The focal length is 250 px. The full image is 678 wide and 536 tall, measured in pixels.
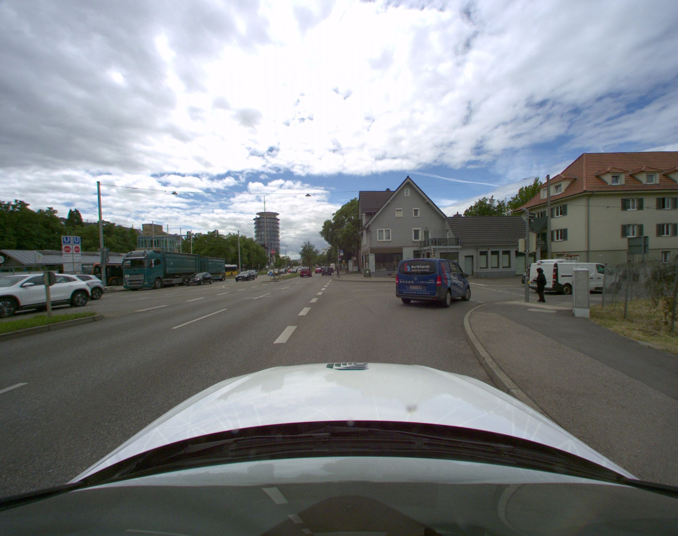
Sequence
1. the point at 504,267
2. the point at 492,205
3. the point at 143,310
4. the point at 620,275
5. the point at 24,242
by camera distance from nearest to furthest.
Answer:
1. the point at 620,275
2. the point at 143,310
3. the point at 504,267
4. the point at 492,205
5. the point at 24,242

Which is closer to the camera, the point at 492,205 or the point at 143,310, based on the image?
the point at 143,310

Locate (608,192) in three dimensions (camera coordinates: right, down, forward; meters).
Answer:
(28.19, -7.78, 27.02)

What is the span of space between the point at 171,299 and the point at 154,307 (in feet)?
13.2

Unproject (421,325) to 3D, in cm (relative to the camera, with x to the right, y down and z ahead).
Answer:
(202, 151, 660)

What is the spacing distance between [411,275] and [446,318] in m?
2.49

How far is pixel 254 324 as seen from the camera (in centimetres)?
685

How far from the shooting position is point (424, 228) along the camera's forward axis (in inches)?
1236

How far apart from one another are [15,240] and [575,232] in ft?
261

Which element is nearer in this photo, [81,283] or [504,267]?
[81,283]

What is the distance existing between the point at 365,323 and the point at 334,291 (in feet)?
30.8

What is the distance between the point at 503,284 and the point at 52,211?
77862 millimetres

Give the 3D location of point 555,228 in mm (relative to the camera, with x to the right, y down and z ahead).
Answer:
(26168, -4612, 31344)

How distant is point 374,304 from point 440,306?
2.53m

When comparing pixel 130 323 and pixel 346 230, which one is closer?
pixel 130 323

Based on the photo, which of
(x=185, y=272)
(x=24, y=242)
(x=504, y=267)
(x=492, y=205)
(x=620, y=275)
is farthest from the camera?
(x=24, y=242)

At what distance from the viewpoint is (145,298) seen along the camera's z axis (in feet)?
48.2

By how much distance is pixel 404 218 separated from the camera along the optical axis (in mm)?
31294

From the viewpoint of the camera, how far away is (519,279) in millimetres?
25574

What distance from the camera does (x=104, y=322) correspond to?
7.50 metres

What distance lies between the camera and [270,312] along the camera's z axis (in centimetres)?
869

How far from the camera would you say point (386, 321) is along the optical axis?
7012 mm

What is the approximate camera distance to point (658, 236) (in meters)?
27.7
